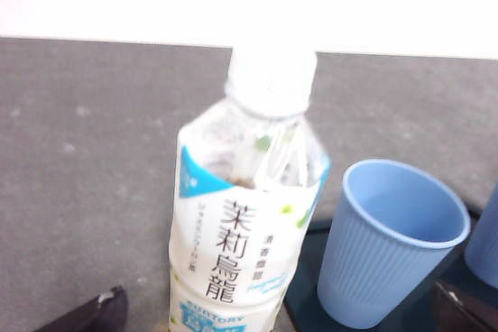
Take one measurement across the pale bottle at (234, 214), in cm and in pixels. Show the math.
Real size ~ 5.9 cm
Endpoints: (173, 210), (310, 221)
Apparent size = sqrt((310 - 173)**2 + (221 - 210)**2) = 137 px
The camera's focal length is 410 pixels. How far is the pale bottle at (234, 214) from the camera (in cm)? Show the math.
Distance from the camera = focal length * real size / apparent size = 410 * 5.9 / 137 = 17.7 cm
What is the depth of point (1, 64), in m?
0.502
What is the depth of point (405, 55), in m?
0.856
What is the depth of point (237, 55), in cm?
14.3
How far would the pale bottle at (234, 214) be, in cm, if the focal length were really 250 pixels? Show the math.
Distance from the camera = focal length * real size / apparent size = 250 * 5.9 / 137 = 10.8 cm
